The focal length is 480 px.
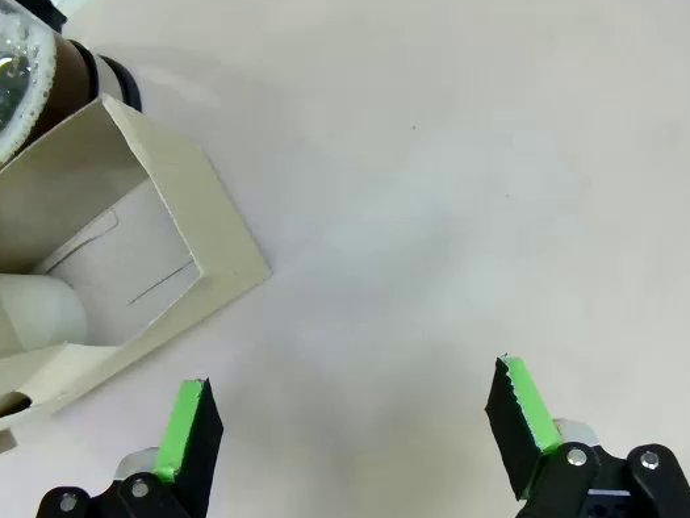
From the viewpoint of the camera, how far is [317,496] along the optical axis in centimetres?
23.6

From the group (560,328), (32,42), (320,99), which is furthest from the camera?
(320,99)

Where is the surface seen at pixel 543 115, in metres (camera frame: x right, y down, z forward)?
(0.108, -0.078, 0.235)

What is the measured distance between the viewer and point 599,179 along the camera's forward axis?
23.0 cm

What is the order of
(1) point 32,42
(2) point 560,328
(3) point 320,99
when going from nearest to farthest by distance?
(1) point 32,42 < (2) point 560,328 < (3) point 320,99

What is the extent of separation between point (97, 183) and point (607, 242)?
271 mm

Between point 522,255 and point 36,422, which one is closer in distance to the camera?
point 522,255

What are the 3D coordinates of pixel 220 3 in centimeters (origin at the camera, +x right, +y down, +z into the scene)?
(-7.6, -15.9, 26.0)

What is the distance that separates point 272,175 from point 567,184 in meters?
0.157

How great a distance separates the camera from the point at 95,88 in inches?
8.69

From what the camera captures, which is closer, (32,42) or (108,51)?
(32,42)

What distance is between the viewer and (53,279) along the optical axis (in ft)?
0.820

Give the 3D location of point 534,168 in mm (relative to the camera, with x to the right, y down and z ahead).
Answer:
(99, -47, 234)

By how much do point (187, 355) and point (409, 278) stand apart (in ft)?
0.415

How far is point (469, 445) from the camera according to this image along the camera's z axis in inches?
9.02

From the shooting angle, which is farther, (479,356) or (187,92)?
(187,92)

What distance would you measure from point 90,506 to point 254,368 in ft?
0.525

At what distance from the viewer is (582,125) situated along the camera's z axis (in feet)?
0.763

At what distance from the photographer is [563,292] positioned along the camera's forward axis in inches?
9.02

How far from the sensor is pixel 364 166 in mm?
244

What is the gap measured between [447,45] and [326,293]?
0.152m

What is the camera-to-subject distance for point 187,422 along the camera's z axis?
111 mm

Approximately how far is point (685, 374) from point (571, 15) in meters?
0.218
